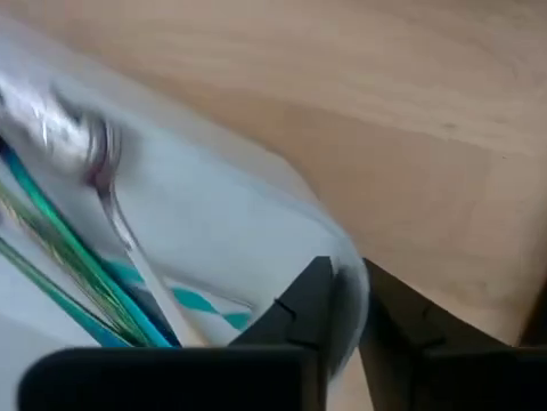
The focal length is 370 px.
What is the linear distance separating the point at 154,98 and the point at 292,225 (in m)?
0.07

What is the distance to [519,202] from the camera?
0.16 m

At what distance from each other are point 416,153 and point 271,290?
0.282 ft

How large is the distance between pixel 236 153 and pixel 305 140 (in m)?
0.03

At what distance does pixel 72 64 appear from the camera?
144mm

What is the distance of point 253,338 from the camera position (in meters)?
0.06

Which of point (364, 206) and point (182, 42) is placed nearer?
point (182, 42)

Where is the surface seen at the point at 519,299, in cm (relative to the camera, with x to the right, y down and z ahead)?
(12.3, 4.7, 17.3)

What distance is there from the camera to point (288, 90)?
0.14m

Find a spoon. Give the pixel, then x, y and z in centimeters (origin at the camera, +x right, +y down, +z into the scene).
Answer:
[87, 144], at (-7.2, -2.4, 14.9)

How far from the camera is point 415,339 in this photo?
5.8 centimetres

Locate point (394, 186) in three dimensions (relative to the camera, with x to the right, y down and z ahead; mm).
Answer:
(53, -8, 156)

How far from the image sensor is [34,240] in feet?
0.54

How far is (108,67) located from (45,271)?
3.61 inches

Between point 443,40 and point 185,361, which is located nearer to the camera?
point 185,361

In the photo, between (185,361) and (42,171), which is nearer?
(185,361)

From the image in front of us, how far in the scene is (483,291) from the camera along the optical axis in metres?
0.17

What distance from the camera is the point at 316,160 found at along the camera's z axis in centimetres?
15.2
